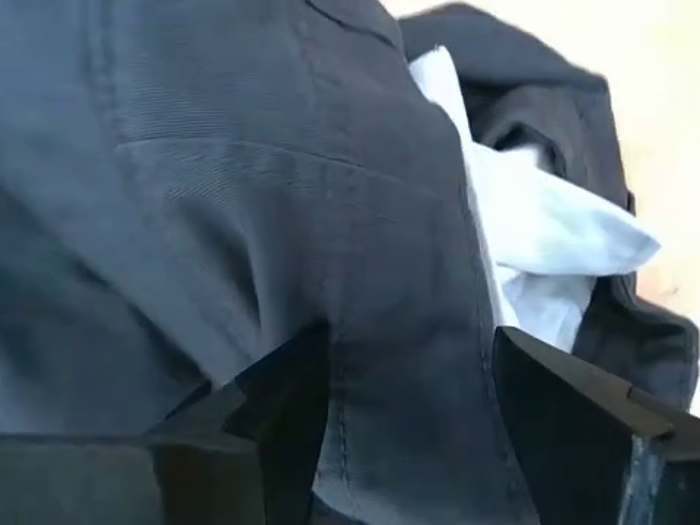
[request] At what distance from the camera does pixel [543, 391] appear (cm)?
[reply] 7.8
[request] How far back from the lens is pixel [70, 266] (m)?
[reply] 0.135
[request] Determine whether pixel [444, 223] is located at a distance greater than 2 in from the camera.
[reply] yes
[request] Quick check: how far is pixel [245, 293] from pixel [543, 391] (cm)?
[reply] 6.4
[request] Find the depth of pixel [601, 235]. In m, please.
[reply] 0.146
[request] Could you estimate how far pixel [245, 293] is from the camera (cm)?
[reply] 10.6
